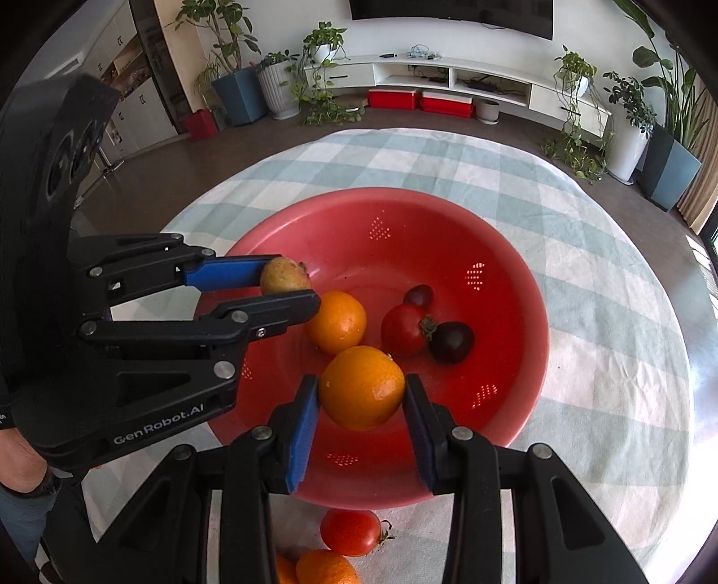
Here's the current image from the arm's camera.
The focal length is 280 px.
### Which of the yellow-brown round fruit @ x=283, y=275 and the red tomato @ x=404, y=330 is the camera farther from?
red tomato

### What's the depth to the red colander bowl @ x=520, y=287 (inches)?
5.2

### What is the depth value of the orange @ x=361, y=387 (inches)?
4.0

